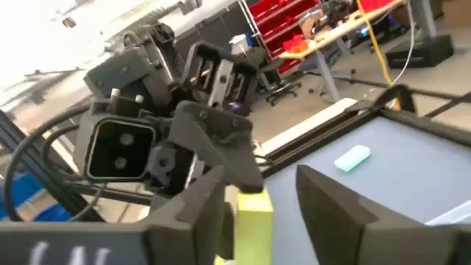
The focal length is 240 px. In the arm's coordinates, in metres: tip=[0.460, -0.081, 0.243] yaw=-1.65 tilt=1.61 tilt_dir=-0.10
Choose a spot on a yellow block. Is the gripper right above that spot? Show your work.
Yellow block: pixel (254, 216)
Where the gripper would land: (264, 183)
Error right in the image ≈ -0.009 m
Error up in the image ≈ -0.014 m
Image right, in the arm's axes = (cos(yaw), sin(yaw)) = (cos(-1.65), sin(-1.65)) = (-0.079, -0.997)
Image up, in the arm's axes = (-sin(yaw), cos(yaw)) = (0.997, -0.079)
Move = error right · image right + error up · image up = -0.009 · (-0.079, -0.997) + (-0.014) · (0.997, -0.079) = (-0.013, 0.010) m
Target = tip + move = (0.460, -0.081) + (-0.013, 0.010) = (0.447, -0.071) m
Distance to move = √((-0.013)² + 0.010²) = 0.016 m
Lined up (within 0.02 m)? 0.016 < 0.02, so yes
